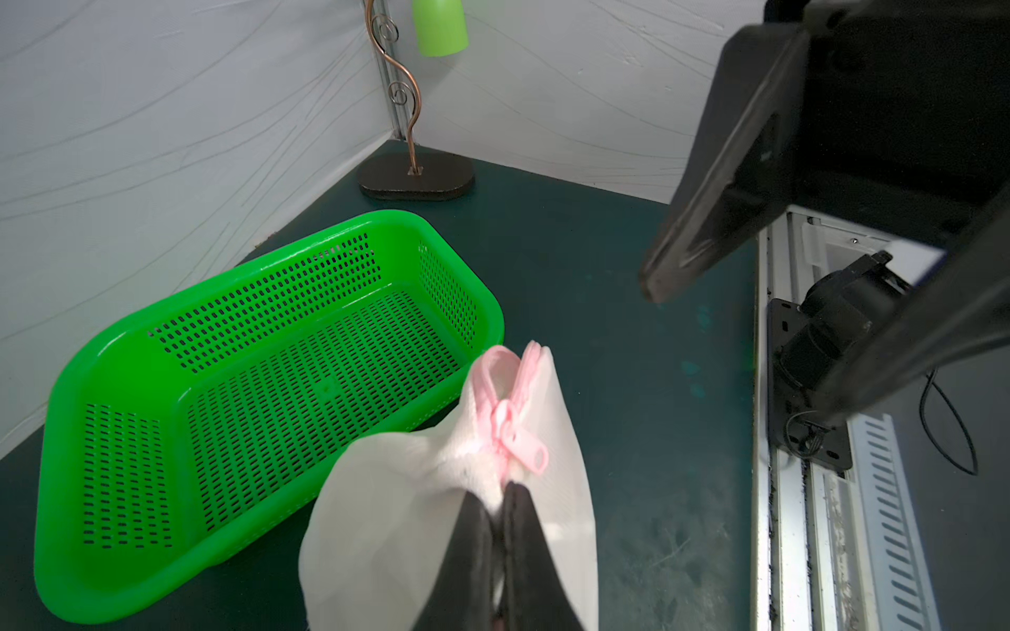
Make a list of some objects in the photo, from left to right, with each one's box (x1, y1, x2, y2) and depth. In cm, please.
- green plastic basket: [35, 210, 503, 623], 38.1 cm
- green desk lamp: [358, 0, 474, 200], 55.4 cm

